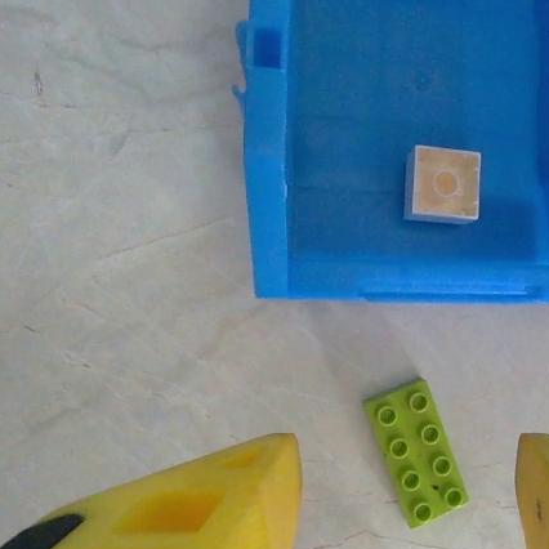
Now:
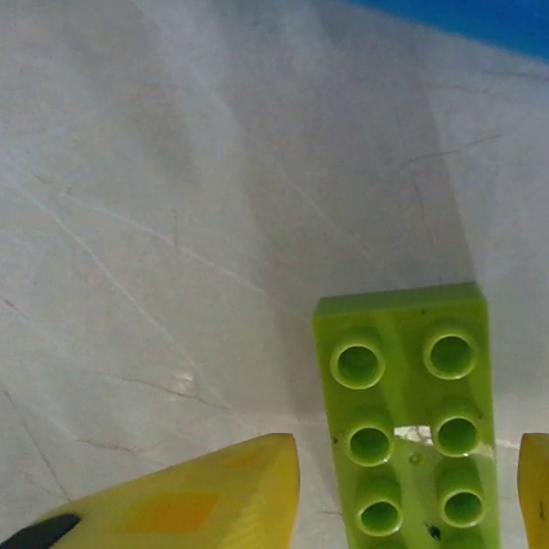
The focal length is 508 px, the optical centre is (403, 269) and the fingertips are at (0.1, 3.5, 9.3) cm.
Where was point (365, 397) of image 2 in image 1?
[392, 428]
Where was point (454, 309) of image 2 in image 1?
[415, 386]
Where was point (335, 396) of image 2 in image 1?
[381, 431]
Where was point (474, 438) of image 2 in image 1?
[437, 434]
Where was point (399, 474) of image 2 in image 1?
[414, 460]
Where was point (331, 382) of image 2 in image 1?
[379, 425]
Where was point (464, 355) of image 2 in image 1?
[424, 401]
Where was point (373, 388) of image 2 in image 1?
[394, 423]
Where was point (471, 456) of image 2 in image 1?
[438, 442]
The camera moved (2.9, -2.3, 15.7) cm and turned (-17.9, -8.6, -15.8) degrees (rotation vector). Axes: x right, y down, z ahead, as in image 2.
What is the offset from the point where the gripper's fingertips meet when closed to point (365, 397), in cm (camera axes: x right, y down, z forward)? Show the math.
Same point in image 1: (392, 428)
Lens distortion: small
Corrected for the turn = (392, 428) rotated by (17.9, 8.6, 15.8) degrees = (447, 268)
Shift in y = 268 - 397 = -129 px
Pixels from centre = 268 - 269 = -1 px
Depth = (focal length * move down - pixels from centre * move ahead) / shift = (508 * (-2.3) - (-1) * 15.7) / (-129) = (-1168.4 - (-15.7)) / (-129) = -1152.7 / (-129) = 8.9 cm
Right of the camera = (x - centre x) * depth / focal length = (365 - 403) * 8.9 / 508 = -0.7 cm
Down from the camera = (y - centre y) * depth / focal length = (397 - 269) * 8.9 / 508 = 2.2 cm
Offset = (right, down, depth) - fingertips = (-0.7, 2.2, 8.9) - (0.1, 3.5, 9.3) = (-0.8, -1.3, -0.4) cm
Between the fingers? maybe
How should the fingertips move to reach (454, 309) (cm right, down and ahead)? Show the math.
Same point in image 1: (415, 386)
Lens distortion: small
Corrected for the turn = (415, 386) rotated by (17.9, 8.6, 15.8) degrees = (480, 237)
Shift in y = 237 - 309 = -72 px
Pixels from centre = 237 - 269 = -32 px
Depth = (focal length * move down - pixels from centre * move ahead) / shift = (508 * (-2.3) - (-32) * 15.7) / (-72) = (-1168.4 - (-502.4)) / (-72) = -666 / (-72) = 9.2 cm
Right of the camera = (x - centre x) * depth / focal length = (454 - 403) * 9.2 / 508 = 0.9 cm
Down from the camera = (y - centre y) * depth / focal length = (309 - 269) * 9.2 / 508 = 0.7 cm
Offset = (right, down, depth) - fingertips = (0.9, 0.7, 9.2) - (0.1, 3.5, 9.3) = (0.8, -2.8, -0.1) cm
Between the fingers? no
